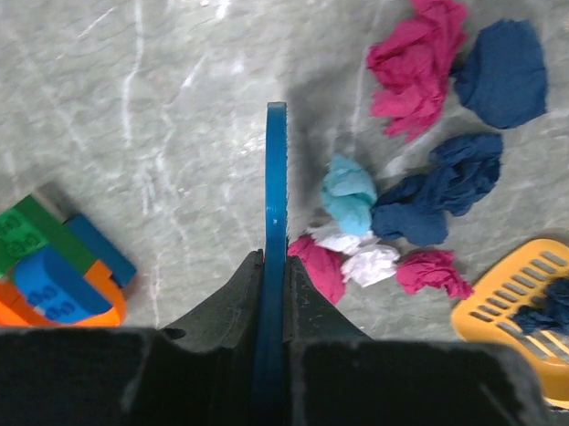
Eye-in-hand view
Point (223, 111) from point (253, 12), distance in centimeters? Number only.
=> 6
Report the depth value at point (563, 212). Give it in centimeters. Number only.
=> 24
Looking at this photo, what's the depth of point (38, 28) in centimeters? Number only.
=> 23
Given 35 cm, is point (223, 111) nearer the camera than that?
=> yes
Check: point (300, 67) nearer than 14 cm to camera?
=> no
I need to know which is nearer the camera, point (105, 244) or point (253, 12).
=> point (253, 12)
